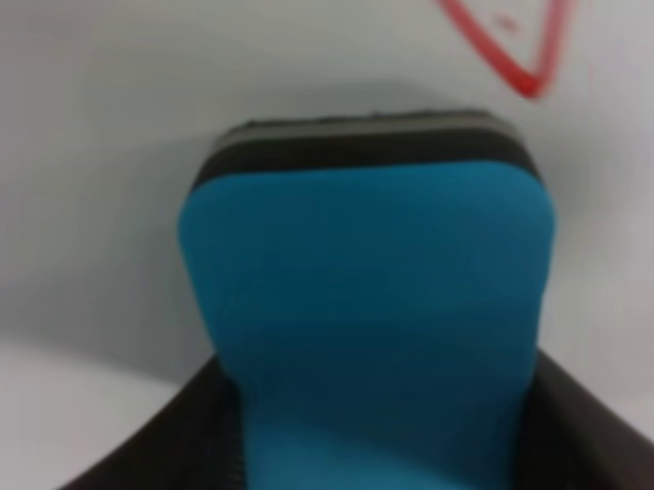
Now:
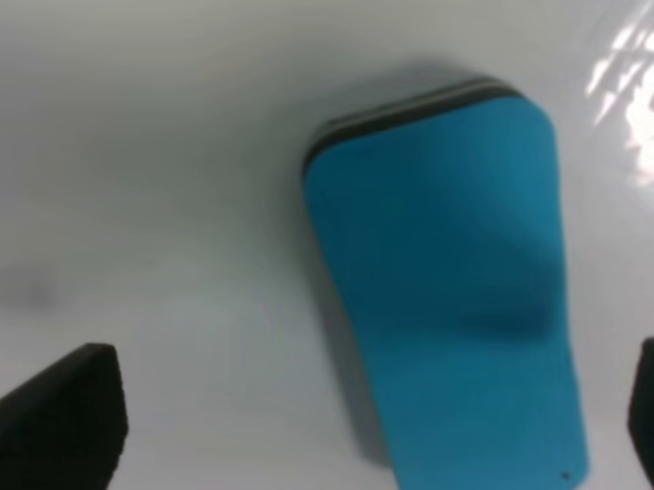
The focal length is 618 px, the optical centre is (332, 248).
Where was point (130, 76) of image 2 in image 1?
out of view
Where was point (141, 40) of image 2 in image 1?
out of view
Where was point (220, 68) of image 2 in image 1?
out of view
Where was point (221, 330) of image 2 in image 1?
out of view
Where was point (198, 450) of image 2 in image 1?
out of view
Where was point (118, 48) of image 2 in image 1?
out of view
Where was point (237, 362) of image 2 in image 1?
out of view
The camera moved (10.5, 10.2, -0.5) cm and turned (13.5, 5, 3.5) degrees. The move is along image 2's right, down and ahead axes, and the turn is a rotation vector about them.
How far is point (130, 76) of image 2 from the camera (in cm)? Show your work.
Match in image 1: out of view, so can't triangulate
Depth by eye ≈ 12.0 cm
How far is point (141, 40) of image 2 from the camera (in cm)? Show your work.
Match in image 1: out of view, so can't triangulate
Depth by eye ≈ 11.7 cm
